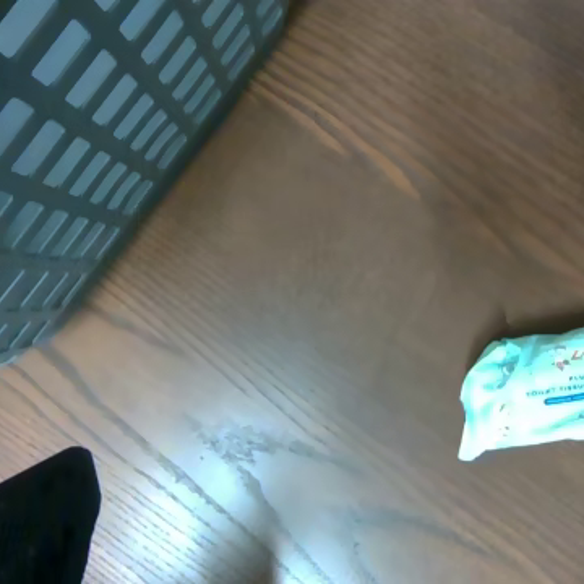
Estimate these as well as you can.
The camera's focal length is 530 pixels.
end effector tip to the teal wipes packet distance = 28.0 centimeters
